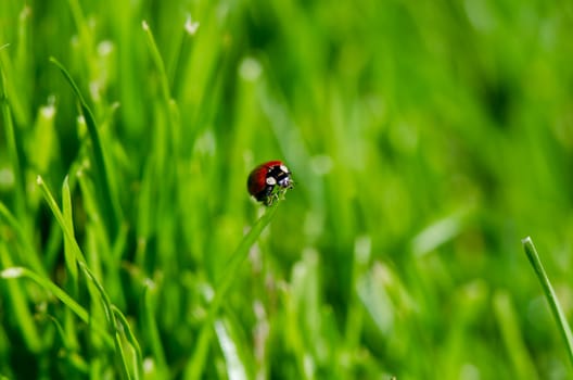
Operator: Compute the norm of the vector from the ladybug shell at pixel [268, 179] to the curved grass blade at pixel [98, 159]. (in metres) Just the number.
Robot: 0.024
Operator: Tell me the distance from the viewpoint to the ladybug shell at pixel [268, 179]. (in metres) Just the number.
Robot: 0.168
Operator: Estimate the distance between the camera and the curved grass blade at pixel [98, 159]. (in metres) Just the number.
Robot: 0.162
